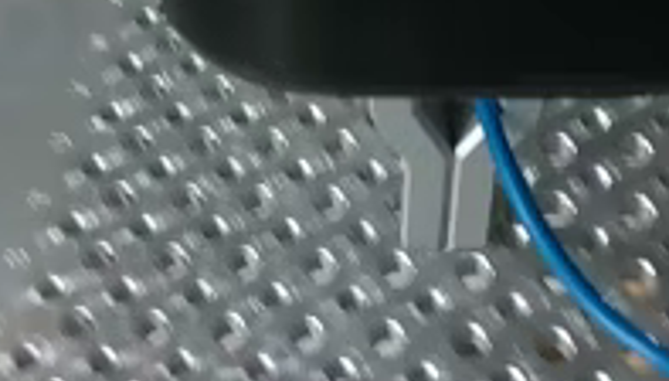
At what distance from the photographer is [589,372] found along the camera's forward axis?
0.784 ft

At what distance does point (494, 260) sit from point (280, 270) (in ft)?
0.181

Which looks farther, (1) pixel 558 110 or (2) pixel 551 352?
(1) pixel 558 110

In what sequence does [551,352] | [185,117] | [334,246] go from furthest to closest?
[185,117], [334,246], [551,352]

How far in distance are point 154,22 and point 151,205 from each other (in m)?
0.073

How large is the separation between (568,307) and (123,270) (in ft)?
0.380

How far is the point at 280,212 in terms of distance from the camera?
0.915 feet

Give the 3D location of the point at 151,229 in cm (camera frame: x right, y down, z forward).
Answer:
(-5.0, 1.1, 28.5)

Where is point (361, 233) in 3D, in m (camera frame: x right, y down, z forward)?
(0.007, 0.011, 0.273)

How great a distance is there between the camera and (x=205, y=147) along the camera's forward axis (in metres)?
0.299

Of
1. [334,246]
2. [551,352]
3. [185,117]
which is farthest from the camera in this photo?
[185,117]

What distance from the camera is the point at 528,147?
0.914 feet

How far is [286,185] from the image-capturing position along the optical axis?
0.284 metres

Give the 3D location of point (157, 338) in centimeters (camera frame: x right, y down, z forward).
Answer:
(-4.5, 3.7, 26.3)

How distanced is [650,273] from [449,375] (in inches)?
2.22

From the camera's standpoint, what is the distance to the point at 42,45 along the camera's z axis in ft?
1.085

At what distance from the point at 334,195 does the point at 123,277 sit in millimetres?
60

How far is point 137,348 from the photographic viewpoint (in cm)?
26.1

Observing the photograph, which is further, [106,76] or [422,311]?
[106,76]

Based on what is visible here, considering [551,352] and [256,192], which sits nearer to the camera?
[551,352]

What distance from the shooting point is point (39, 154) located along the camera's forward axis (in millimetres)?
304

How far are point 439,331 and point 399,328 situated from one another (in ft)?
0.034

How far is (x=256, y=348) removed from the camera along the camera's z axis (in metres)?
0.256
